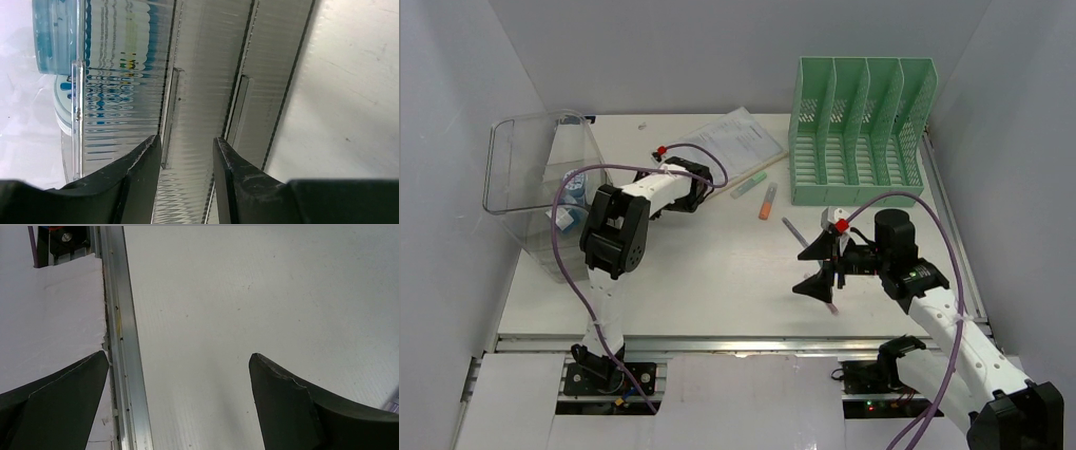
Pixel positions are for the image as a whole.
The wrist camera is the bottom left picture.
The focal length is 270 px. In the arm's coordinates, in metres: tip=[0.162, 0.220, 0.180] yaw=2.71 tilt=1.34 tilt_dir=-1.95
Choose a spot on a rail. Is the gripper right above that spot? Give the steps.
Rail: pixel (124, 351)
Where the gripper would land: (213, 407)
Error right in the image ≈ -0.117 m
Error up in the image ≈ 0.075 m
Image right, in the arm's axes = (cos(yaw), sin(yaw)) = (cos(2.71), sin(2.71)) = (-0.908, 0.418)
Image up, in the arm's axes = (-sin(yaw), cos(yaw)) = (-0.418, -0.908)
Move = error right · image right + error up · image up = -0.117 · (-0.908, 0.418) + 0.075 · (-0.418, -0.908) = (0.075, -0.117) m
Target = tip + move = (0.162, 0.220) + (0.075, -0.117) = (0.237, 0.103) m
Length of the move = √(0.075² + (-0.117)²) = 0.139 m
Lined up (within 0.02 m)? 0.139 ≥ 0.02, so no
